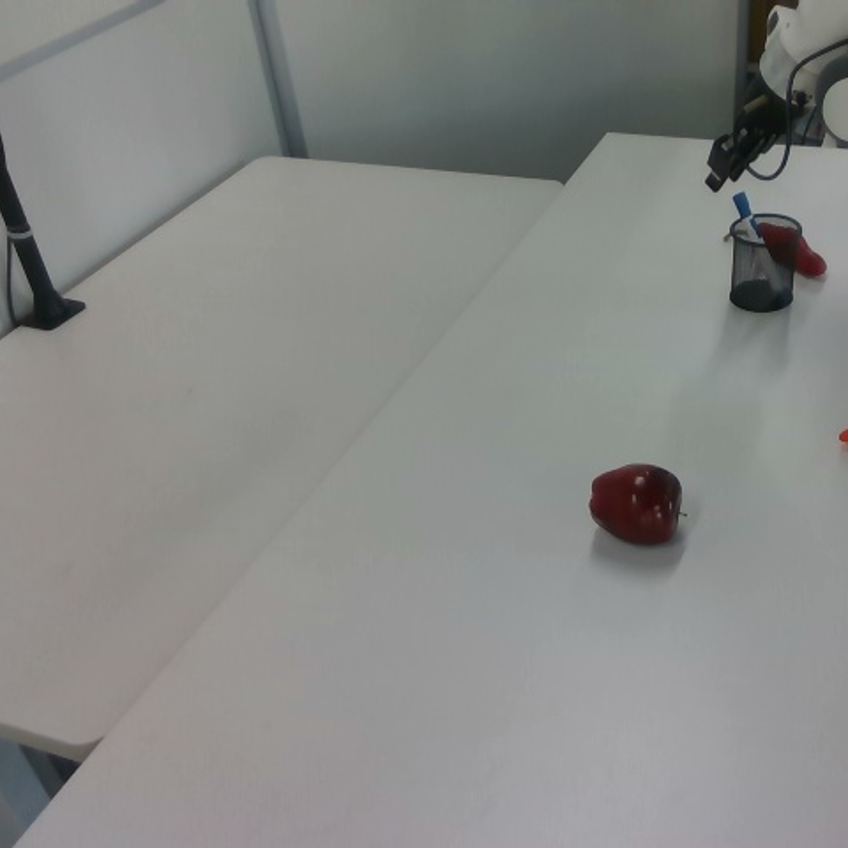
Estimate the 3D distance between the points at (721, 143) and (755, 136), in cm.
4.6
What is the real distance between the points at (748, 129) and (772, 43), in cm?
10.5
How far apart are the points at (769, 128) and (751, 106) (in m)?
0.032
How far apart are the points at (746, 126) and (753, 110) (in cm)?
2.3
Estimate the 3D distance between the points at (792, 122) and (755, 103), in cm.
4.9
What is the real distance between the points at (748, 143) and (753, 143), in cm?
0.8
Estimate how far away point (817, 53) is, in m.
1.147
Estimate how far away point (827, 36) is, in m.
1.123
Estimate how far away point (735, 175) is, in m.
1.381
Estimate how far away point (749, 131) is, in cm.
126.1
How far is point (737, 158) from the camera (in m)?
1.308
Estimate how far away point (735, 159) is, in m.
1.311
